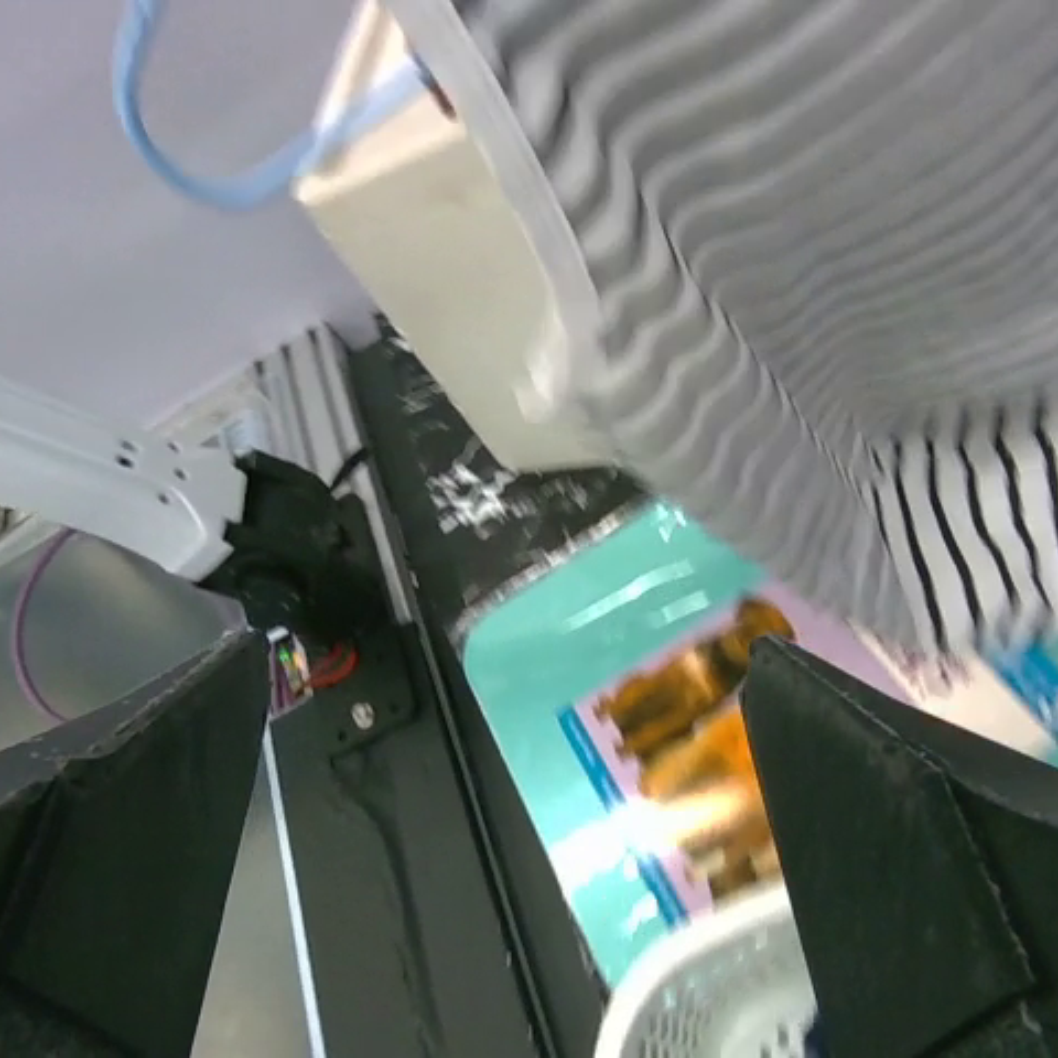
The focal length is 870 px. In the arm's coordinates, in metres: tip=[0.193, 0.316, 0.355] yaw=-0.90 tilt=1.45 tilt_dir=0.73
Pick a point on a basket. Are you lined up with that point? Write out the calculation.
Basket: pixel (724, 990)
Spot straight below the gripper: (756, 898)
Offset right in the image ~ -0.026 m
Offset up in the image ~ -0.029 m
Image right, in the arm's axes = (cos(yaw), sin(yaw)) = (cos(-0.90), sin(-0.90)) = (0.622, -0.783)
Image up, in the arm's axes = (-sin(yaw), cos(yaw)) = (0.783, 0.622)
Move = offset right * image right + offset up * image up = -0.026 * (0.622, -0.783) + (-0.029) * (0.783, 0.622) = (-0.039, 0.002) m
Target = tip + move = (0.193, 0.316) + (-0.039, 0.002) = (0.154, 0.318) m
Length of the move = sqrt((-0.039)**2 + 0.002**2) = 0.039 m
Lined up (within 0.02 m)? 0.039 >= 0.02, so no
